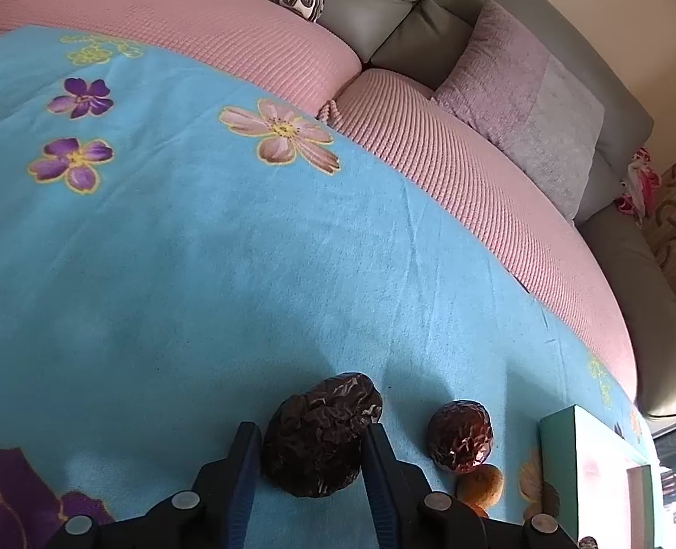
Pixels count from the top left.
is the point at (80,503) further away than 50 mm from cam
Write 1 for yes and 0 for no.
1
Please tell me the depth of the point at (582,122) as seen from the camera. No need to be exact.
617 mm
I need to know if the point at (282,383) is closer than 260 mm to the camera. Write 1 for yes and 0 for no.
1
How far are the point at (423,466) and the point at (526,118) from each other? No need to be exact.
668 mm
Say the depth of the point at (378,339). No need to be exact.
174 mm
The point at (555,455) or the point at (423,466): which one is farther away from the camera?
The point at (555,455)
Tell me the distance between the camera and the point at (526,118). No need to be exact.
580 mm
